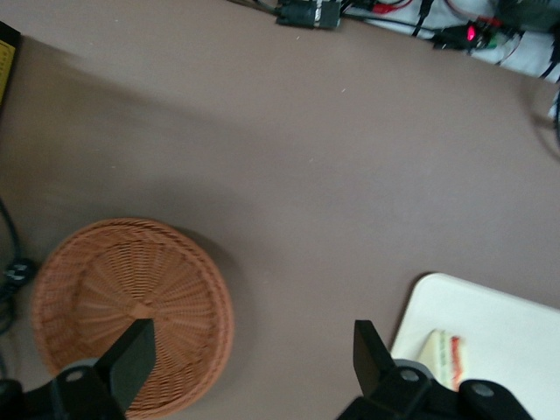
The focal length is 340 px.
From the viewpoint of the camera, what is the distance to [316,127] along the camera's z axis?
19.70 inches

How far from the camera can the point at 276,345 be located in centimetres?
52.7

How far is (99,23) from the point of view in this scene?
50.2 centimetres

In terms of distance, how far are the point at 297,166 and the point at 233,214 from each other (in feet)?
0.398

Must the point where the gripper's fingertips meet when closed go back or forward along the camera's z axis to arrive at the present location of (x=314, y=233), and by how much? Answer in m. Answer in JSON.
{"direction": "forward", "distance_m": 0.348}

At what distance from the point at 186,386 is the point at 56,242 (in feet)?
0.983

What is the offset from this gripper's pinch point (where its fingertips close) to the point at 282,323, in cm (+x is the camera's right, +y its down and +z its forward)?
(1.2, 11.6, 36.0)

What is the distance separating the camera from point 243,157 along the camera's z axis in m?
0.508

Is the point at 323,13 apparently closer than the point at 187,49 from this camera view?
Yes

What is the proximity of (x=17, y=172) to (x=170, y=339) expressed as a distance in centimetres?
35.0

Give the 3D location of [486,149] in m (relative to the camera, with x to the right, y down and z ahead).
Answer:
(0.299, -0.096, 0.493)

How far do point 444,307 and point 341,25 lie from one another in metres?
0.444

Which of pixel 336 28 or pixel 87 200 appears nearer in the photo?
pixel 336 28

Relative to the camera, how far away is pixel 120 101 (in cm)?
50.9

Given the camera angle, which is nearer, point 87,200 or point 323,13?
point 323,13

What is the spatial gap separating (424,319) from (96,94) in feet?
1.978

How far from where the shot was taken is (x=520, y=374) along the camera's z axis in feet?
1.688

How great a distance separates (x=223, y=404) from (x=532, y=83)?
2.194 ft

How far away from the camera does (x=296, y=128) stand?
502mm

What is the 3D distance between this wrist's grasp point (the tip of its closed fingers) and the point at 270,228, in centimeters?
35.2

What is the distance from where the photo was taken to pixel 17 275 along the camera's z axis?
505 mm

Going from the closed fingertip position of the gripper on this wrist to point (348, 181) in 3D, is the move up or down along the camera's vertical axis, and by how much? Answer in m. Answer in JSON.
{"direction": "up", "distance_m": 0.102}

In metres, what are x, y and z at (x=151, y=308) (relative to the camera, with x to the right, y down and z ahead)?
(-0.198, 0.142, 0.512)

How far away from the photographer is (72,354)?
50.8 centimetres

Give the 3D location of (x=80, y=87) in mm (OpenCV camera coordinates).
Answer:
(-306, -192, 509)
